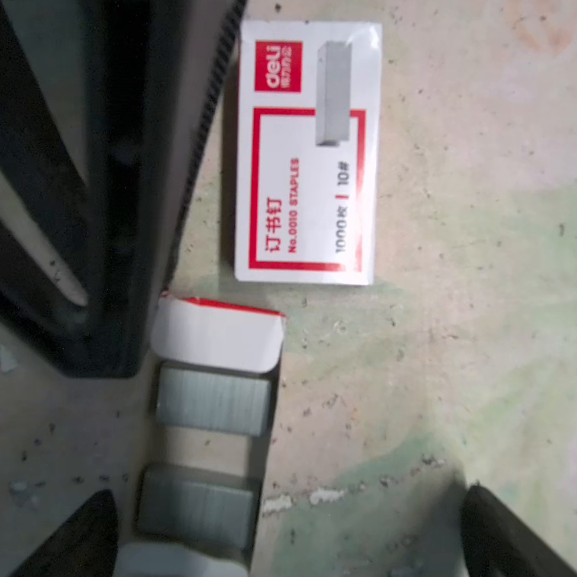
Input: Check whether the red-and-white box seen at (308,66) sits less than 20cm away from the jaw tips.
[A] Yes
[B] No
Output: A
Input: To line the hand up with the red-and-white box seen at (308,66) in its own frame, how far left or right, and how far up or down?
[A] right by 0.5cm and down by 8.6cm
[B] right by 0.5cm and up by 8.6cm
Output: B
